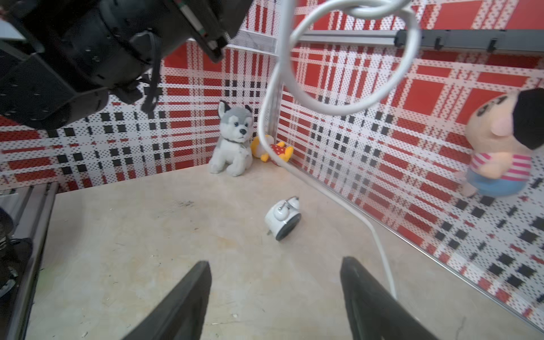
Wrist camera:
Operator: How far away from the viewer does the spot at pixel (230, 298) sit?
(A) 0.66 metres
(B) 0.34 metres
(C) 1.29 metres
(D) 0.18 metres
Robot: (B)
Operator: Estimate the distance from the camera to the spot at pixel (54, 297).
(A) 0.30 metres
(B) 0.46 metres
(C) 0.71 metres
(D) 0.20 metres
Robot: (A)
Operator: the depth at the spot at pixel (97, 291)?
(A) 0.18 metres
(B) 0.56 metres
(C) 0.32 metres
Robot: (C)
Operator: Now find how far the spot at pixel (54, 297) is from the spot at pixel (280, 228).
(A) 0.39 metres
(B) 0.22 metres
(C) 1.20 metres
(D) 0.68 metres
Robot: (A)
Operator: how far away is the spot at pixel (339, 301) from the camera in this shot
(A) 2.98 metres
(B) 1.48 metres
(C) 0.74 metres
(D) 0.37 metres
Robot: (D)
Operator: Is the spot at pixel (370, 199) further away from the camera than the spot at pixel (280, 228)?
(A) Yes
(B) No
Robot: (A)
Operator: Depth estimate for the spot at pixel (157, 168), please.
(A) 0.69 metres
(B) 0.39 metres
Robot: (A)
